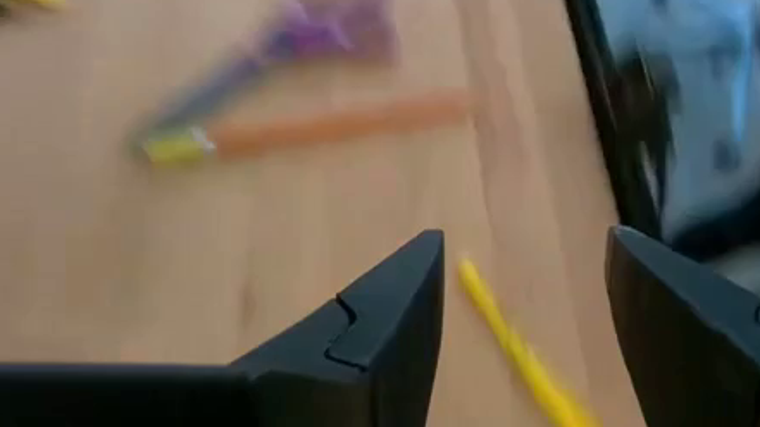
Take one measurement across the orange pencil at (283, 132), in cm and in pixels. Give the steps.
True size ≈ 20.0 cm
Edge pixels: (144, 153), (472, 105)
Size in the image = √((472 − 144)² + (153 − 105)²) = 331 px
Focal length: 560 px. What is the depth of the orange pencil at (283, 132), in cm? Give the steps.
Distance = focal length × true size / size in the image = 560 × 20.0 / 331 = 33.8 cm
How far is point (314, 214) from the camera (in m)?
0.316
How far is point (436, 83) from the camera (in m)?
0.386
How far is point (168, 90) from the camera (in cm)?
32.5
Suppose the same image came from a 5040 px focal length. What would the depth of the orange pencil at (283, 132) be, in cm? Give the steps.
Distance = focal length × true size / size in the image = 5040 × 20.0 / 331 = 304.5 cm
